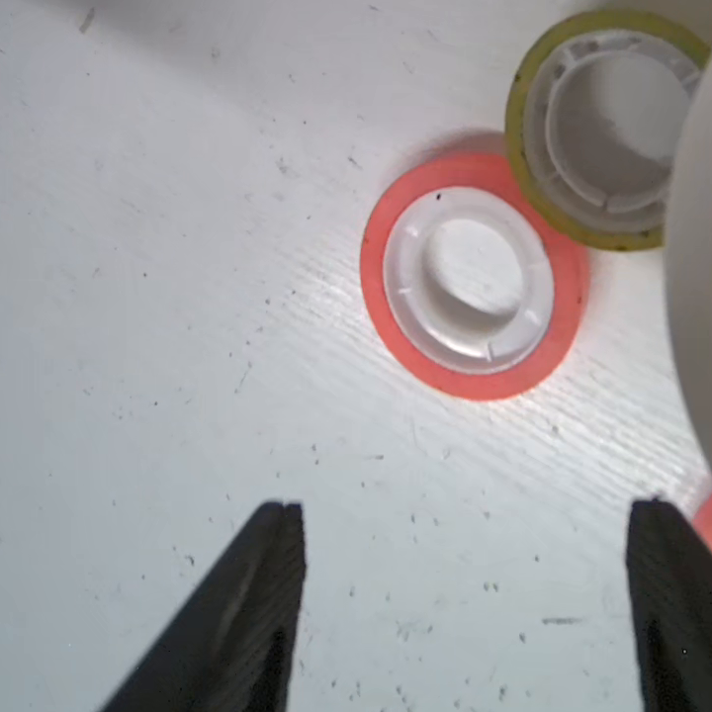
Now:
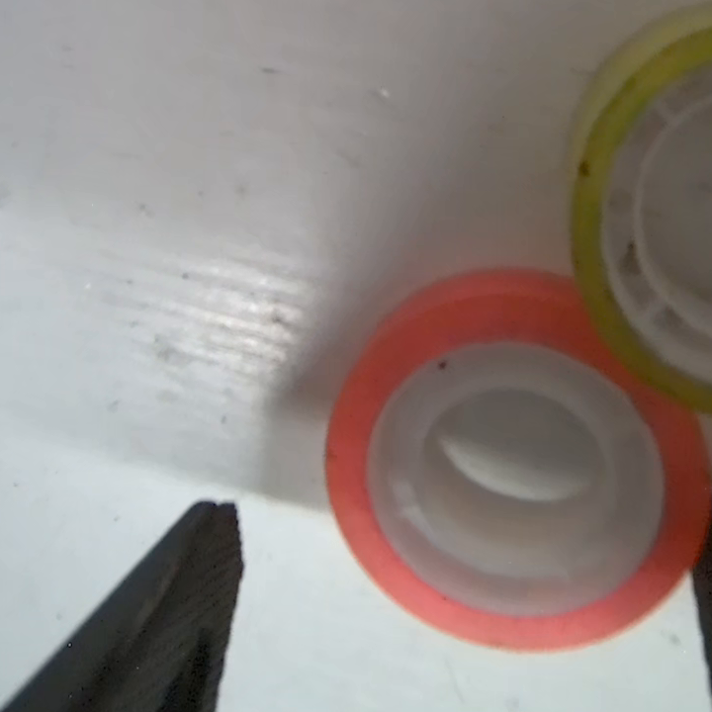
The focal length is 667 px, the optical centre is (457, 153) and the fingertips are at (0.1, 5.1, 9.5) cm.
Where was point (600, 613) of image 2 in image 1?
[503, 380]
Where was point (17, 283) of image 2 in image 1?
[212, 110]
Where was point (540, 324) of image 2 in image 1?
[494, 180]
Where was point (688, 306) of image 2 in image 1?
[574, 180]
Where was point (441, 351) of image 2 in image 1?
[437, 189]
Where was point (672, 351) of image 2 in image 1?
[556, 198]
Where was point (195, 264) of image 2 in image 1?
[311, 116]
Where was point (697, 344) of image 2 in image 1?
[572, 199]
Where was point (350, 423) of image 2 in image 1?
[378, 224]
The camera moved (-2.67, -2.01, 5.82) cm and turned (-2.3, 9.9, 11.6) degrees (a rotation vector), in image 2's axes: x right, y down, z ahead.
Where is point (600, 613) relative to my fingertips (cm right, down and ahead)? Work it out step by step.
In image 1: (503, 380)
Lens distortion: small
Without the rotation = (503, 380) rotated by (2.3, -9.9, -11.6) degrees = (430, 348)
Parallax in y = 348 - 613 = -265 px
Pixels from centre = 348 - 153 = 195 px
Depth = (focal length * move down - pixels from centre * move ahead) / parallax = (667 * (-2.01) - 195 * 5.82) / (-265) = (-1340.67 - 1134.9) / (-265) = -2475.57 / (-265) = 9.3 cm
Right of the camera ~ 2.0 cm
Down from the camera ~ 6.0 cm
Offset = (right, down, depth) - fingertips = (2.0, 6.0, 9.3) - (0.1, 5.1, 9.5) = (1.9, 0.9, -0.2) cm
Would closing now pinch that exact spot? yes
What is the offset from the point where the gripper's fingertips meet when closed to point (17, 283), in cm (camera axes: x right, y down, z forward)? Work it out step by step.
In image 1: (212, 110)
Lens distortion: small, but non-square pixels can throw off triangulation
Depth ~ 10.2 cm
Right of the camera = (x - centre x) * depth / focal length = (17 - 457) * 10.2 / 667 = -6.7 cm
Down from the camera = (y - centre y) * depth / focal length = (283 - 153) * 10.2 / 667 = 2.0 cm
Offset = (right, down, depth) - fingertips = (-6.7, 2.0, 10.2) - (0.1, 5.1, 9.5) = (-6.8, -3.1, 0.7) cm
Would closing now pinch that exact spot? no
